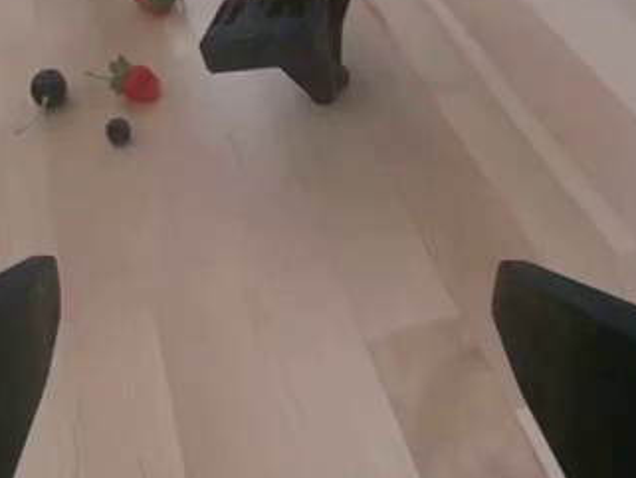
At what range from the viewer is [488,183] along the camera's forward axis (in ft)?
1.182

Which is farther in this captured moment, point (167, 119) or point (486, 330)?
point (167, 119)

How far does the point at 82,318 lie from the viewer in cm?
31.9

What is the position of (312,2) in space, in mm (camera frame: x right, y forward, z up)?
(-4, 322, 119)

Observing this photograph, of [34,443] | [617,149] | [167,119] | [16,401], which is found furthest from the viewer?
[167,119]

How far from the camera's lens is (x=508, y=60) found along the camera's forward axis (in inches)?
16.24

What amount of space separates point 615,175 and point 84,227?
0.285 m

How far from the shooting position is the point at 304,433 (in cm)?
28.6

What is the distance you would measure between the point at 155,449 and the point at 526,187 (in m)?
0.228

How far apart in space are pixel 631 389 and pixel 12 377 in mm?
80

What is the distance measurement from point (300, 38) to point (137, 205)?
134mm

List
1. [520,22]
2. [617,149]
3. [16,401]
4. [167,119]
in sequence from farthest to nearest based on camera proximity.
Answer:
[520,22] → [167,119] → [617,149] → [16,401]

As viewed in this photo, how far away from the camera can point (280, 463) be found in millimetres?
279

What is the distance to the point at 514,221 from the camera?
34.5cm

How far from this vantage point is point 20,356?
0.091 metres

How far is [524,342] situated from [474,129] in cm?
29.2

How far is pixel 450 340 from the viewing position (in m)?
0.310

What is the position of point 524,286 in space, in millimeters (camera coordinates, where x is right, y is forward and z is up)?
(31, 105, -7)

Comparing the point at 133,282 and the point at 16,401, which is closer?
the point at 16,401

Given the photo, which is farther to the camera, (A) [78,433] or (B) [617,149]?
(B) [617,149]

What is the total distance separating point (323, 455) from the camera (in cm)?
28.1

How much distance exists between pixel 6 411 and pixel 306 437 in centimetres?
20.7

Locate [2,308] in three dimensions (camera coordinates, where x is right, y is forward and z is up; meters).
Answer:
(-0.044, 0.086, -0.010)
